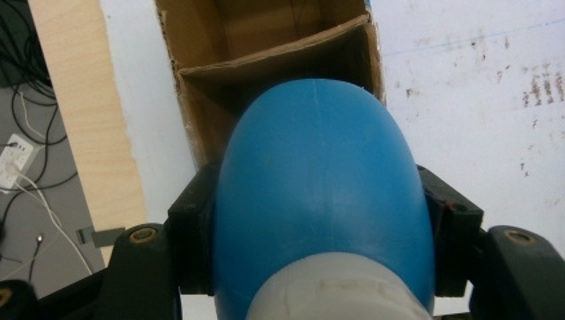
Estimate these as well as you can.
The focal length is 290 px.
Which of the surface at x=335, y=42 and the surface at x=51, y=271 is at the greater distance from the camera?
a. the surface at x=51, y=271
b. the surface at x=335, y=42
a. the surface at x=51, y=271
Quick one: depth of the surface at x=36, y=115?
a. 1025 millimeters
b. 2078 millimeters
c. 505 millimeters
a. 1025 millimeters
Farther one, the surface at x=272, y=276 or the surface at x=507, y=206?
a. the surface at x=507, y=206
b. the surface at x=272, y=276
a. the surface at x=507, y=206
